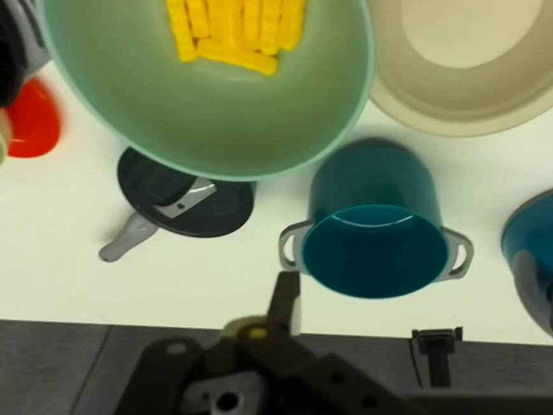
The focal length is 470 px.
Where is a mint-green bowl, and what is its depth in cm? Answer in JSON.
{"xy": [225, 122], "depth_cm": 31.1}
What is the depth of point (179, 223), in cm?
41.3
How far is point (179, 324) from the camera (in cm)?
62.4
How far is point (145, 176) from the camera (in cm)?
38.3
